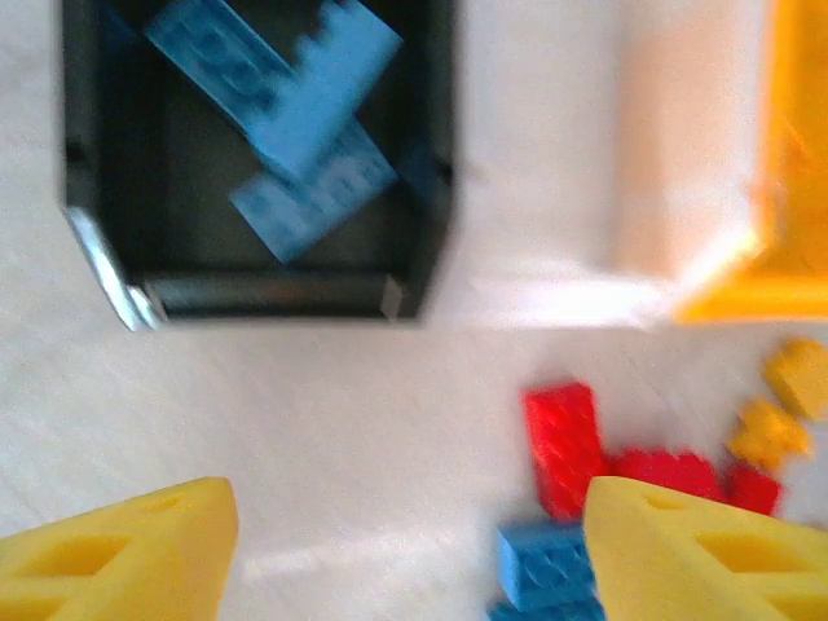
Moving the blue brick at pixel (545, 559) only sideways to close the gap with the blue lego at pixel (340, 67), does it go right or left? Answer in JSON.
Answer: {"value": "left"}
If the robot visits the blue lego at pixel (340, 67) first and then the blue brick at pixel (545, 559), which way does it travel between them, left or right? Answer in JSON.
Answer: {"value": "right"}
